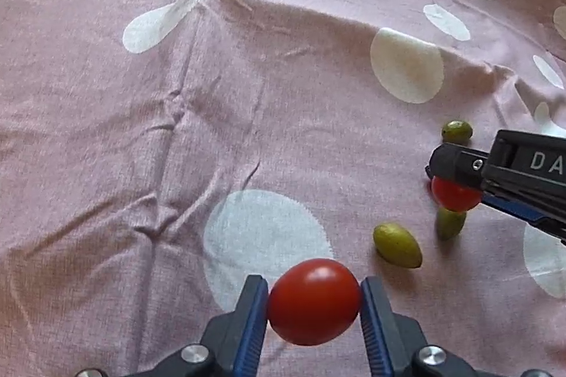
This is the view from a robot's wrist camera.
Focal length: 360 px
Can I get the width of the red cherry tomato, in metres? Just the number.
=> 0.031
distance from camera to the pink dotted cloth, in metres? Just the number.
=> 0.156
